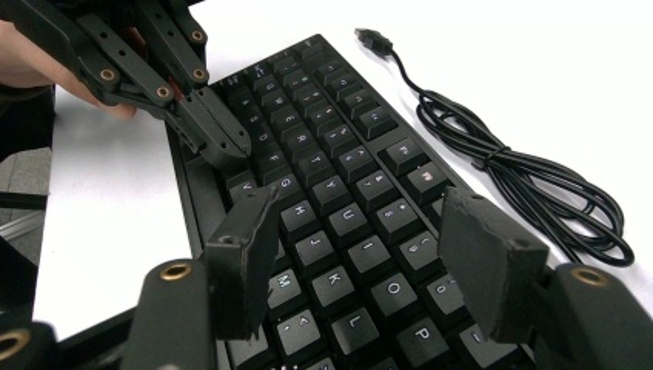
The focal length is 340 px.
Question: What's the spatial distance between the loose USB plug at [373, 37] and pixel [382, 45]?
Answer: ~0.015 m.

Question: How far does the camera sit from the keyboard at [339, 154]?
Answer: ~0.177 m.

Question: The loose USB plug at [373, 37] closer than 0.2 m to the lens? (yes/no)
Answer: No.

